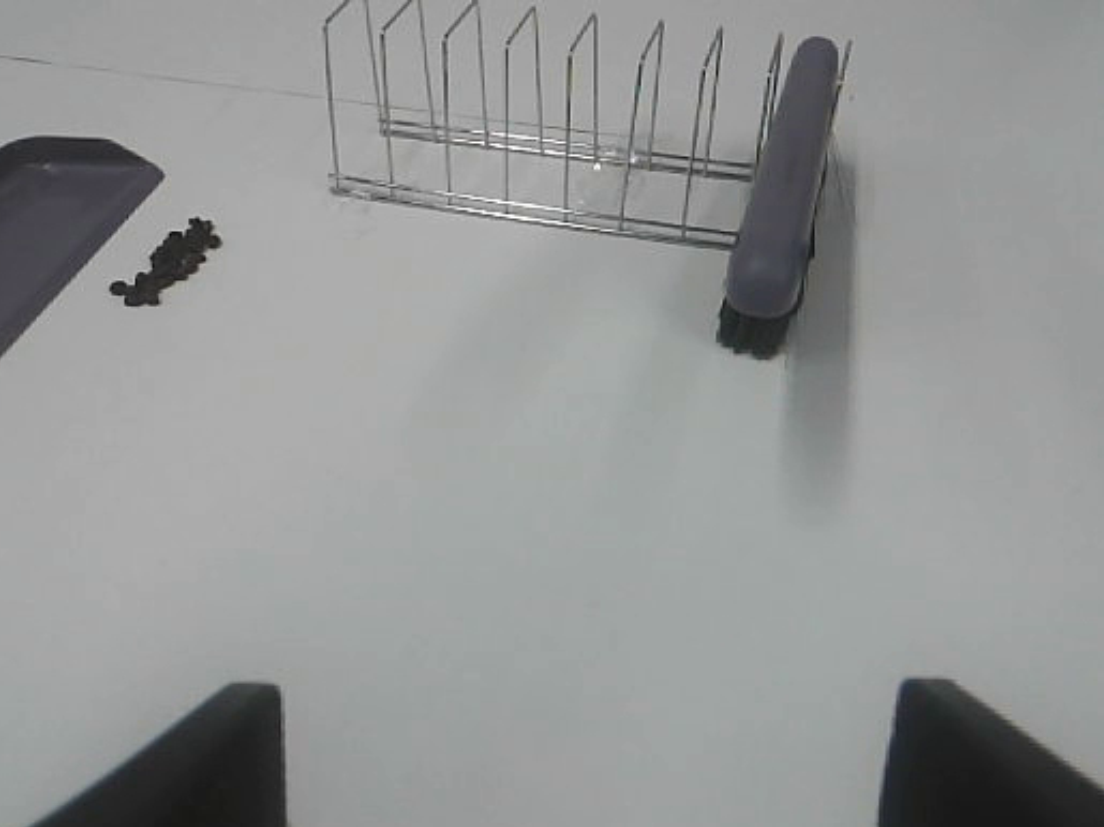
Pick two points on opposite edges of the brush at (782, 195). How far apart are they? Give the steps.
Real size: about 3.0 cm
Edge pixels: (752, 189), (815, 202)
Size in pixels = sqrt((815 - 752)^2 + (202 - 189)^2) = 64 px
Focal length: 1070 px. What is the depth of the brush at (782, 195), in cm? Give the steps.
Distance = focal length * real size / size in pixels = 1070 * 3.0 / 64 = 50.2 cm
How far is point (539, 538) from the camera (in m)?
0.467
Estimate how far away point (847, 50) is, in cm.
73.3
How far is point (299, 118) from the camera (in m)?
0.717
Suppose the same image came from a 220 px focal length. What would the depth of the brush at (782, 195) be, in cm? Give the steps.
Distance = focal length * real size / size in pixels = 220 * 3.0 / 64 = 10.3 cm
